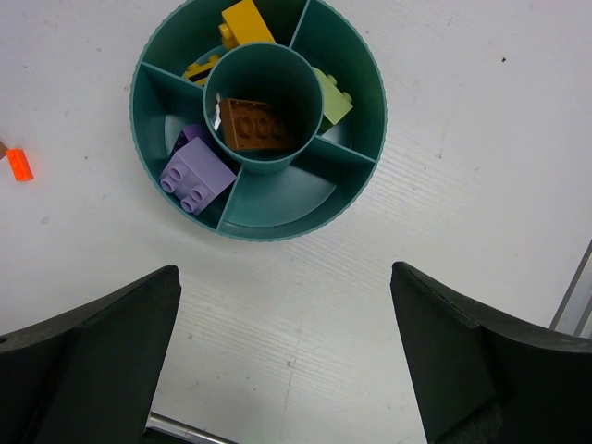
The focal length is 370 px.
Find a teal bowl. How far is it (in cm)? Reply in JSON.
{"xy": [284, 194], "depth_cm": 28.5}
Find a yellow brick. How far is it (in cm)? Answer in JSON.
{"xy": [243, 27], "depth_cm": 20.8}
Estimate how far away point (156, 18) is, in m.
0.286
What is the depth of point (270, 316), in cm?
31.7
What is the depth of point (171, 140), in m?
0.273
